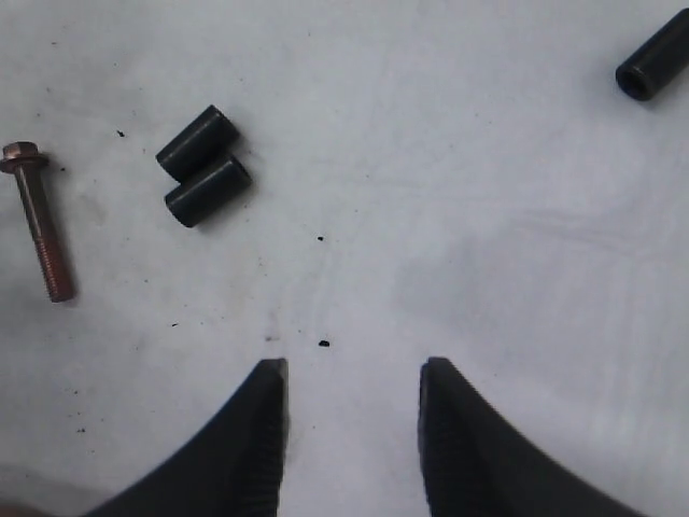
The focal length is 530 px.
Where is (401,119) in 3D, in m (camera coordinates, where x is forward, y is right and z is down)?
(0.227, 0.022, -0.050)

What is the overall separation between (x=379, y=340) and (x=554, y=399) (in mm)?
72

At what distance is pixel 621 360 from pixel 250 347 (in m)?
0.15

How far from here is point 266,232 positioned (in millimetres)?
230

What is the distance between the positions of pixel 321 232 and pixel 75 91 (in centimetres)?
13.6

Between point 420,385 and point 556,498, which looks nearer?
point 556,498

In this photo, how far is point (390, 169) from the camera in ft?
0.74

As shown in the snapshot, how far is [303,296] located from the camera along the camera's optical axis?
225mm

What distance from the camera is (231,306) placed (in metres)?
0.23

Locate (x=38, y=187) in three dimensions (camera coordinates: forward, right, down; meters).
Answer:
(0.241, -0.141, -0.022)

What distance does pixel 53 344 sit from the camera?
23.8 centimetres

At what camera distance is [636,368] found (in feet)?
0.67

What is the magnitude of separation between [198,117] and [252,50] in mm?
43

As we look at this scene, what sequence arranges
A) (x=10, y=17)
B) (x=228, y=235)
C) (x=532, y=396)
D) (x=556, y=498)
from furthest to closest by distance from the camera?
(x=10, y=17)
(x=228, y=235)
(x=532, y=396)
(x=556, y=498)

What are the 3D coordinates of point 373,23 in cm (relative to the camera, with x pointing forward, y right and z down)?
(23.4, 1.0, -9.4)

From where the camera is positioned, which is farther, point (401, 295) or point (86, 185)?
point (86, 185)

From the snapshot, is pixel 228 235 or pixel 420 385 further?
pixel 228 235

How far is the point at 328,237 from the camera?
22.6 cm

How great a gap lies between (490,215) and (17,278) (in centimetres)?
21.4

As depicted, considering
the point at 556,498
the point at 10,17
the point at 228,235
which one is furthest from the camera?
the point at 10,17

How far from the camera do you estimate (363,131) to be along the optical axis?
0.752 ft

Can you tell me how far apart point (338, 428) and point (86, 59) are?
204 millimetres

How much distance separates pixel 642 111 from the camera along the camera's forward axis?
214 mm
